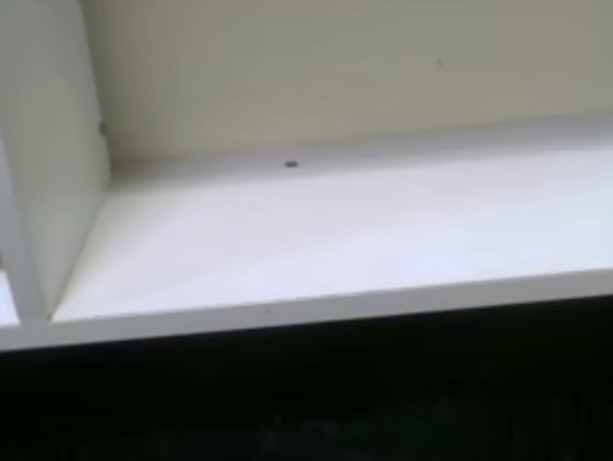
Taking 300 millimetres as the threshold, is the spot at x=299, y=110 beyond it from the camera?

Yes

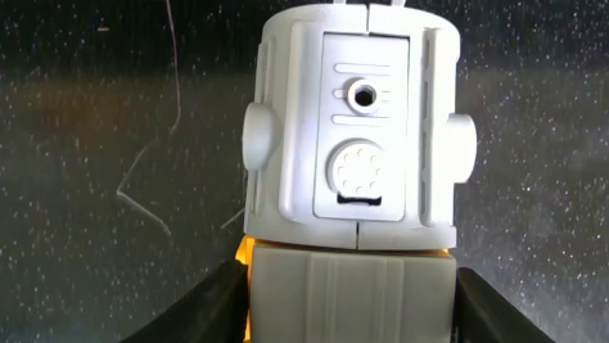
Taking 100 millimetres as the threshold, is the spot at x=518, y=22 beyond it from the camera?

Yes

